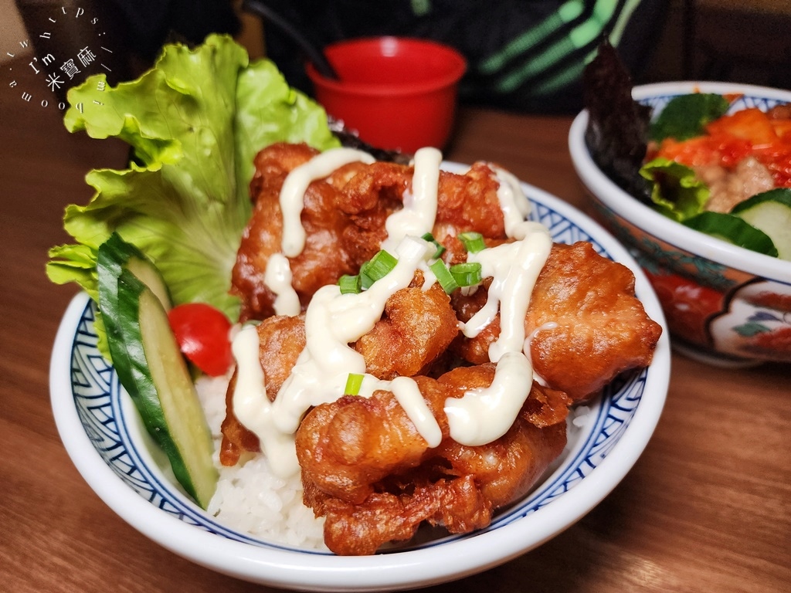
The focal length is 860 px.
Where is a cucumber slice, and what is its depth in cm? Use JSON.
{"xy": [154, 364], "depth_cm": 24.8}
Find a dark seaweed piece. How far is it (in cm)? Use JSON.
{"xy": [616, 123], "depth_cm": 33.1}
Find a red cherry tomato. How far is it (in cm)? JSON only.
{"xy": [202, 336], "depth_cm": 28.0}
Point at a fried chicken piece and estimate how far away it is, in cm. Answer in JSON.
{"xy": [344, 219], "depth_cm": 28.8}
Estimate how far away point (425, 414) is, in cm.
21.8
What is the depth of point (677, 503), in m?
0.27
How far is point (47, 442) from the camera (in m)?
0.29
